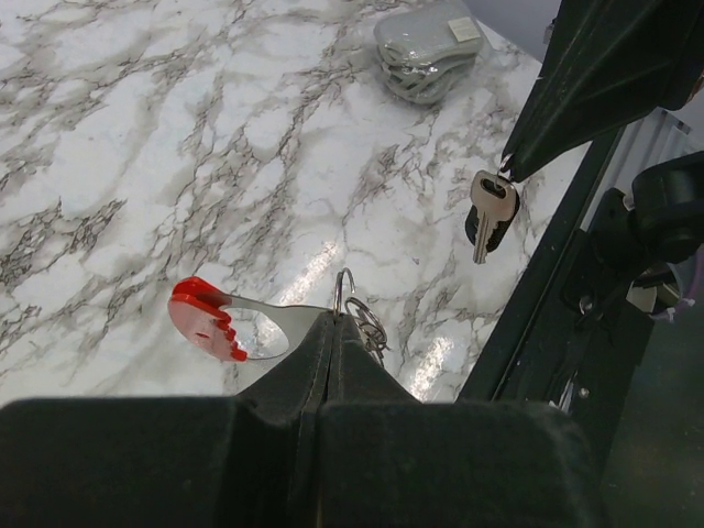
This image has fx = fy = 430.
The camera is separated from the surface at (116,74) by 0.47m.
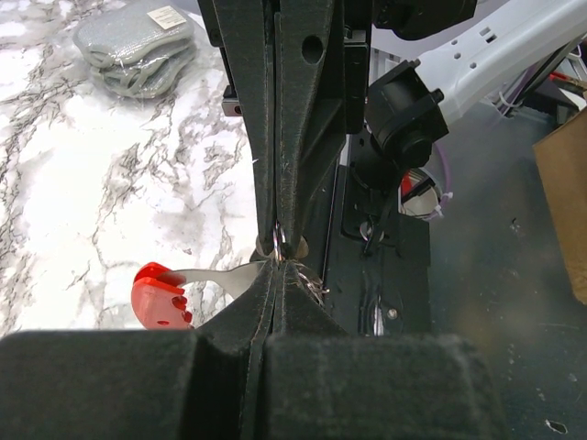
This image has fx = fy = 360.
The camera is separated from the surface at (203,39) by 0.55m.
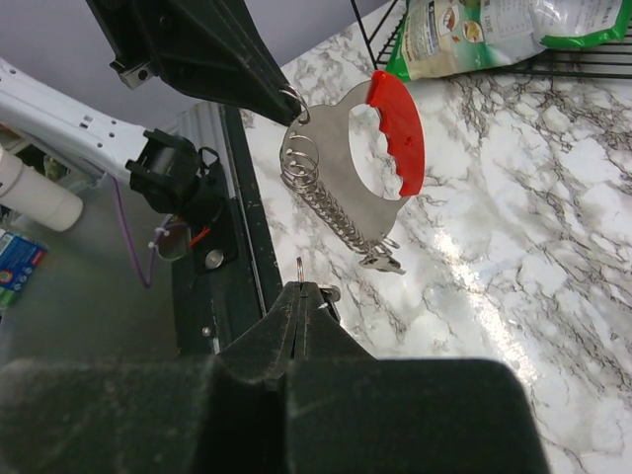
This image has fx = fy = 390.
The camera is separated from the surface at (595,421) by 0.30m.
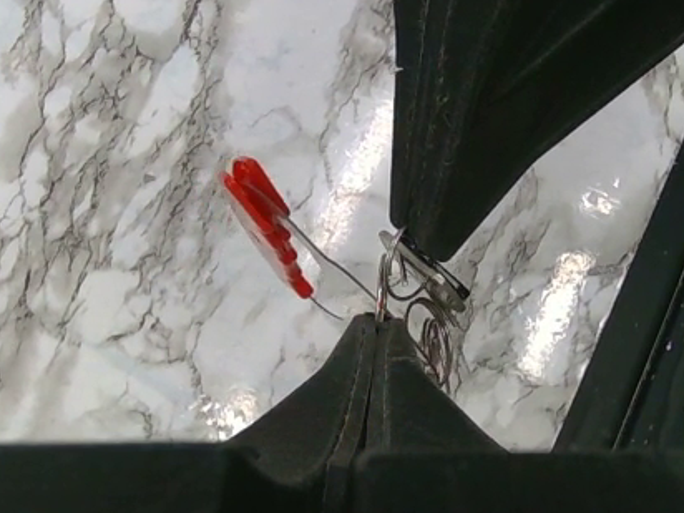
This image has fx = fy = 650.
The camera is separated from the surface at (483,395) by 0.36m.
